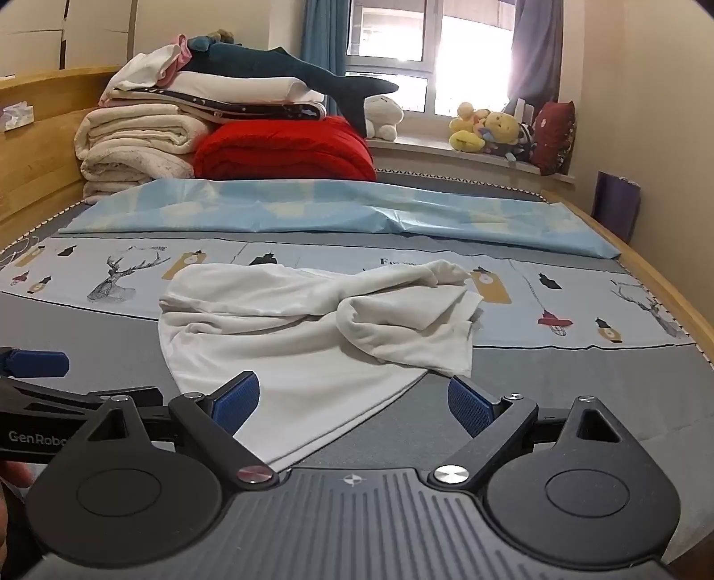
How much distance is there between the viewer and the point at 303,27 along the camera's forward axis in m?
1.443

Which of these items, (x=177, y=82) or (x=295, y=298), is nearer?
(x=295, y=298)

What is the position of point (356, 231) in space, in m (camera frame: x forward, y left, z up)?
(0.804, 0.001, 0.174)

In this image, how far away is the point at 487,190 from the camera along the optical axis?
1277mm

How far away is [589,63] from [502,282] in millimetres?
1356

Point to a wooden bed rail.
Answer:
[670,304]

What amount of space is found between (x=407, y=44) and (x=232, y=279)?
2.149 m

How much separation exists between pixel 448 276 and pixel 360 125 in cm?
76.6

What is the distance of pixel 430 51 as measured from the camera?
1.720 meters

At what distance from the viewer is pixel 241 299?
1.696 feet

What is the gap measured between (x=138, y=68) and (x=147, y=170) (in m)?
0.455

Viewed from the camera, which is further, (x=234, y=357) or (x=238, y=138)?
(x=238, y=138)

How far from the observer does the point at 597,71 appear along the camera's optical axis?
96.1 cm

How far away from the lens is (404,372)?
16.18 inches

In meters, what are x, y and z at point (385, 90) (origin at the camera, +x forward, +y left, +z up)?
(0.925, -0.095, 0.687)

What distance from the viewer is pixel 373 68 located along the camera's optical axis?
1832mm

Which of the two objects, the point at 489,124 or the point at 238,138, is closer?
the point at 238,138

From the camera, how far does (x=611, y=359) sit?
1.427ft
